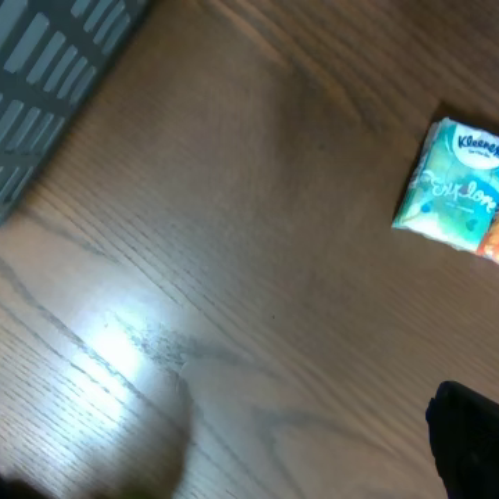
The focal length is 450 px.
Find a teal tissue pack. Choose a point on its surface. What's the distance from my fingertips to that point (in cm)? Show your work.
Where the fingertips would meet: at (202, 410), depth ≈ 9.5 cm
Teal tissue pack: at (451, 203), depth ≈ 28.3 cm
Forward = object depth − fingertip depth = 28.3 − 9.5 = 18.8 cm
Right of the fingertips ≈ 15.5 cm
Down from the fingertips ≈ -6.4 cm
Straight-line distance = √(forward² + right² + down²) = √(18.8² + 15.5² + (-6.4)²) = 25.2 cm
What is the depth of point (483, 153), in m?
0.279
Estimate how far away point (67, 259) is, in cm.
33.6
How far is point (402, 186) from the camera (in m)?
0.314
